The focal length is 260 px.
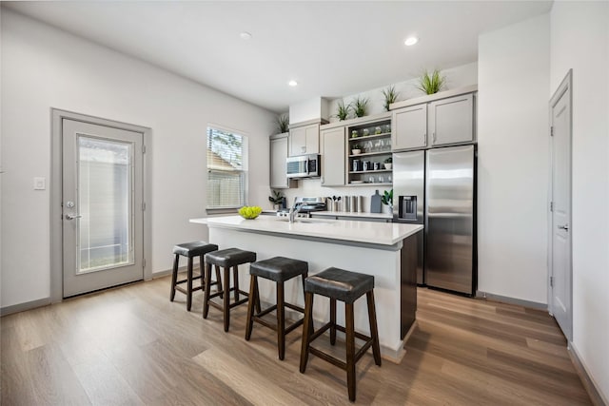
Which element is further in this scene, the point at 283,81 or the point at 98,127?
the point at 283,81

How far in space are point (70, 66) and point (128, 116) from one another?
0.70 meters

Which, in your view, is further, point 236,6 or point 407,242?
point 236,6

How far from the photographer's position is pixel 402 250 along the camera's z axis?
6.37ft

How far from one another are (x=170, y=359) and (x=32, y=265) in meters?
2.08

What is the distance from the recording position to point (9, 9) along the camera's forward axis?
8.14ft

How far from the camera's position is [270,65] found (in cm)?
358

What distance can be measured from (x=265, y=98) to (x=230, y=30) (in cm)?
198

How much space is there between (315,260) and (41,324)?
8.35ft

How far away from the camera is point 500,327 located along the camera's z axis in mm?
2277

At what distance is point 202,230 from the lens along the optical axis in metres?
4.21

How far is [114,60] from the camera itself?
3215 mm

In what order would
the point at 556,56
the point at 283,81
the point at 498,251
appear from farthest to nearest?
the point at 283,81
the point at 498,251
the point at 556,56

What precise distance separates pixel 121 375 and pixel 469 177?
3.64 meters

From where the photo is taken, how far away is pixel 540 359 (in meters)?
1.82

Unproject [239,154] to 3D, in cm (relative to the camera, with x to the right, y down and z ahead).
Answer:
(-126, -94, 497)

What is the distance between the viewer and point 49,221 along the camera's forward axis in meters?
2.75

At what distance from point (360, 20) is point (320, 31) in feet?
1.46

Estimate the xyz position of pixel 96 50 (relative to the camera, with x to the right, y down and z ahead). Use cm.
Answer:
(-248, -182, 306)

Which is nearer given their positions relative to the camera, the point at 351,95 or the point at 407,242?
the point at 407,242

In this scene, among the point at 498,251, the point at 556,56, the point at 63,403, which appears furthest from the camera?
the point at 498,251

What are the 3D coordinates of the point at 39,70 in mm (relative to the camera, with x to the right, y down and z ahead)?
(-2761, -1378, 2674)

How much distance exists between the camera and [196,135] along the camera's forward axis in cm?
413
